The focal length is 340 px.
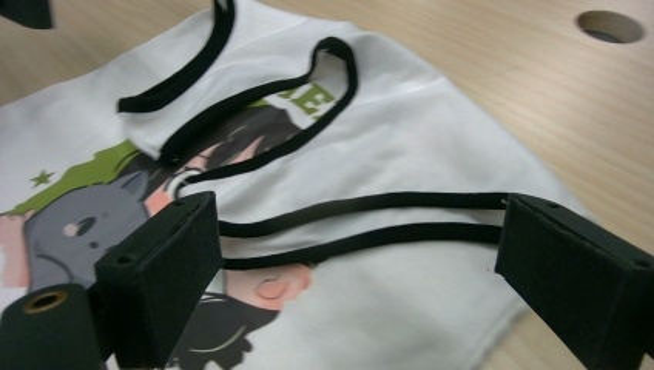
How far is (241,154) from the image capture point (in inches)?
8.13

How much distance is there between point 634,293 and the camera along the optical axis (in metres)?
0.060

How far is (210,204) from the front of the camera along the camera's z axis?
0.295ft

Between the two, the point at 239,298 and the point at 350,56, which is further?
the point at 350,56

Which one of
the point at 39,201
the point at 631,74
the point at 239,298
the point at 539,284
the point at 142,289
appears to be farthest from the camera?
the point at 631,74

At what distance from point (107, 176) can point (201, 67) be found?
0.110 m

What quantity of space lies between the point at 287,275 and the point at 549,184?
150 mm

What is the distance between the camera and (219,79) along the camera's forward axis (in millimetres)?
250

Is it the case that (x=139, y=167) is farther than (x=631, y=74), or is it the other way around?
(x=631, y=74)

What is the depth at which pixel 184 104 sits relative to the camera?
0.776 feet

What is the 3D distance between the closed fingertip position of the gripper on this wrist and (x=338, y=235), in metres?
0.066

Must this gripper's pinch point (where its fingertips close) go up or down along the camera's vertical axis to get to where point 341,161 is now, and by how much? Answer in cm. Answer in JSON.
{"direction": "up", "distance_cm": 2.1}

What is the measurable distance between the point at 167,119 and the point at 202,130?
0.097 ft

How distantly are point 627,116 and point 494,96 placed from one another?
0.269ft

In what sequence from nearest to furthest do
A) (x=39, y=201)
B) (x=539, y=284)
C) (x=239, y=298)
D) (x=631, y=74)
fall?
(x=539, y=284)
(x=239, y=298)
(x=39, y=201)
(x=631, y=74)

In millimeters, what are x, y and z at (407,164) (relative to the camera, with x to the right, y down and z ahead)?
(48, -12, 197)

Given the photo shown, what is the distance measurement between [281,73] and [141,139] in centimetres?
10.7

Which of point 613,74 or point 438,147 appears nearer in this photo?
point 438,147

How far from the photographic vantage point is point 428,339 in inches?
5.54

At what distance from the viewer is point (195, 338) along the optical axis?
14.8cm

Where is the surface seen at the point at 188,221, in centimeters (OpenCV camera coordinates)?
(-3.2, 0.8, 7.8)

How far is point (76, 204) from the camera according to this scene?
0.191 metres

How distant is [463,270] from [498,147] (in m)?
0.085

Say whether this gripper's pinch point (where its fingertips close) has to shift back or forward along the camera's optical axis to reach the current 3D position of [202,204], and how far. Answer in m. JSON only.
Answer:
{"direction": "back", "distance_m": 0.026}

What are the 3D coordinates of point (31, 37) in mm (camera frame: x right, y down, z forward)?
(-267, -133, 302)

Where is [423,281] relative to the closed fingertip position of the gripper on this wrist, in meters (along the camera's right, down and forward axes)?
(0.036, 0.038, 0.044)

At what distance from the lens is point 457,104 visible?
0.718 feet
